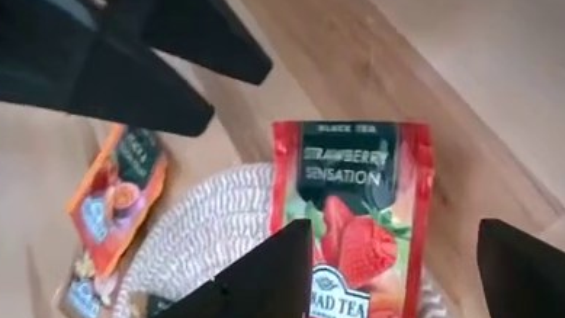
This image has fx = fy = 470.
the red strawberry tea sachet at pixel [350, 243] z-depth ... 14.6 cm
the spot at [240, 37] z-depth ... 18.0 cm
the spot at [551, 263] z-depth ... 7.3 cm
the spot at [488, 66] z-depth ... 13.7 cm
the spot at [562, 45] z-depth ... 12.2 cm
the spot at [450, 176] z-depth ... 14.1 cm
